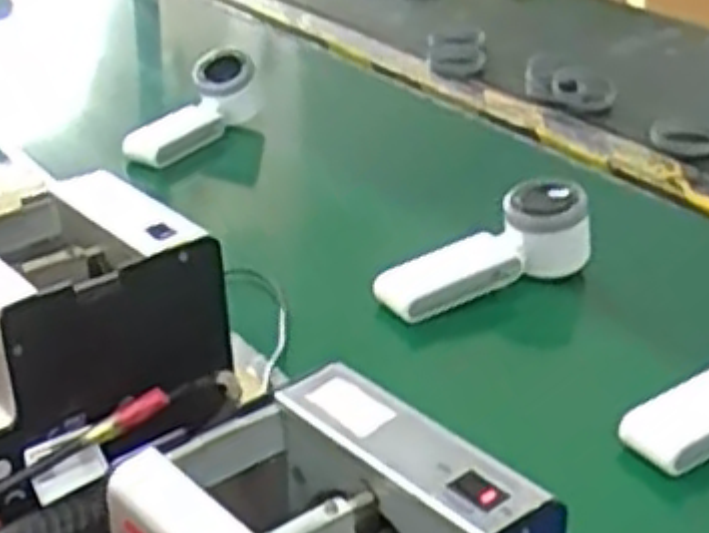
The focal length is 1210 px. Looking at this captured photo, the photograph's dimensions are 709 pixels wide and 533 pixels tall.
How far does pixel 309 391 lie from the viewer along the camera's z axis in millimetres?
513

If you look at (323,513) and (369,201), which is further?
(369,201)

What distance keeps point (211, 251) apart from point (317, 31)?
0.82 meters

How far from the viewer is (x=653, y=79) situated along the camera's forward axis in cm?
130.8

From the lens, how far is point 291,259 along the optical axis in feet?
4.65

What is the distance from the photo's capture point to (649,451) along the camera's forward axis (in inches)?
27.42

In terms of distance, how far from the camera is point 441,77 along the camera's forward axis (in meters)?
1.27

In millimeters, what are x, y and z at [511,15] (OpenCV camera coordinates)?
(187, -301, 1474)

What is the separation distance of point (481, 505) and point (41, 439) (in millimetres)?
253

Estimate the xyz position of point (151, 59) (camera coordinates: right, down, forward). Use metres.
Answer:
(-0.279, -0.285, 1.643)

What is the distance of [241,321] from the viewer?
0.87 meters

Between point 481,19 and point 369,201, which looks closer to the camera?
point 369,201

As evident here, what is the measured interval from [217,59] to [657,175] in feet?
1.35

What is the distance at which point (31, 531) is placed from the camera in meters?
0.54

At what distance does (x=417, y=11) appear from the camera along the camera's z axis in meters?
1.56

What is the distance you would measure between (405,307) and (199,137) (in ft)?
1.19

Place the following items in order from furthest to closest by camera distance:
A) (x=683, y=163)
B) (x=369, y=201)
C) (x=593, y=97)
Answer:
(x=369, y=201) → (x=593, y=97) → (x=683, y=163)

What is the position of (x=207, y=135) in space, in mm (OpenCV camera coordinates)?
(-137, -122, 1120)

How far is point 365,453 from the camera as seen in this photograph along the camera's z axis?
1.572 feet

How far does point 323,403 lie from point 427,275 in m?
0.35

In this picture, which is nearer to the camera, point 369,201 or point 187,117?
point 187,117

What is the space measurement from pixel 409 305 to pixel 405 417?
354 mm

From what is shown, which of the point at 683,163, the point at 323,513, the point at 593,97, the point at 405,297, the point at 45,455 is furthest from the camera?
the point at 593,97
